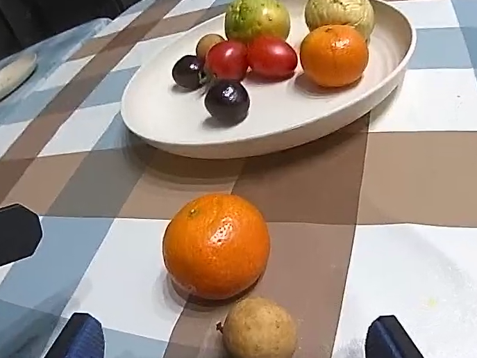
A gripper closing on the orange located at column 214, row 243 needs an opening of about 4.1 cm.
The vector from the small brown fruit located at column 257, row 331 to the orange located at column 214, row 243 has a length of 3.6 cm.
